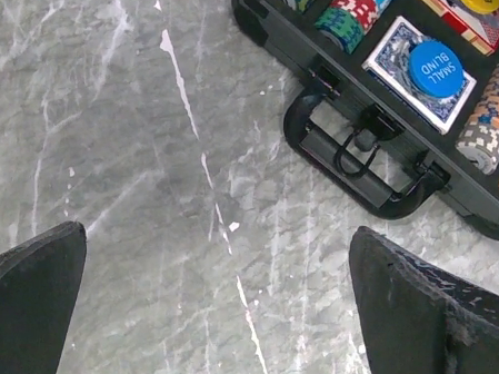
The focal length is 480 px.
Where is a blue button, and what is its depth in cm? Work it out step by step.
Position in the image: (437, 72)
Edge pixels: (420, 44), (450, 95)
Size in the image = √((450 - 420)² + (95 - 44)²) = 59 px
Actual size ≈ 4.8 cm
Distance from the camera = focal length · actual size / size in the image = 480 · 4.8 / 59 = 39.1 cm
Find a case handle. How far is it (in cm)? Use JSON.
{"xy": [390, 205], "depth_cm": 40.4}
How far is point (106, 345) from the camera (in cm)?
32.6
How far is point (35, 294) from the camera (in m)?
0.111
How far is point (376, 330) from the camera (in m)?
0.121
